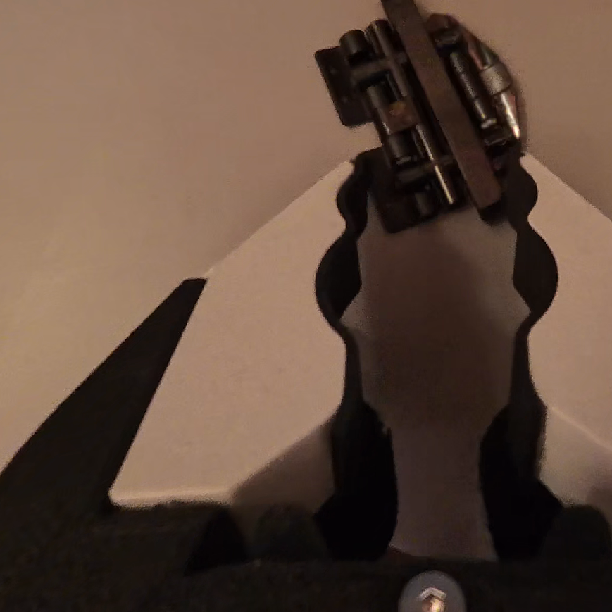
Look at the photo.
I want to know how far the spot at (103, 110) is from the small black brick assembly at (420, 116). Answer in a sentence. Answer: That's roughly 8.7 cm.
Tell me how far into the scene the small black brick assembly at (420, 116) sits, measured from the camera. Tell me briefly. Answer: Roughly 14.5 cm from the viewpoint.
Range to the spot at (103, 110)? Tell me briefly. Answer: Somewhere near 16.7 cm.
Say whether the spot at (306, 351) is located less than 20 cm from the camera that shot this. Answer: Yes.
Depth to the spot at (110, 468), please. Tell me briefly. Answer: Roughly 7.6 cm from the viewpoint.
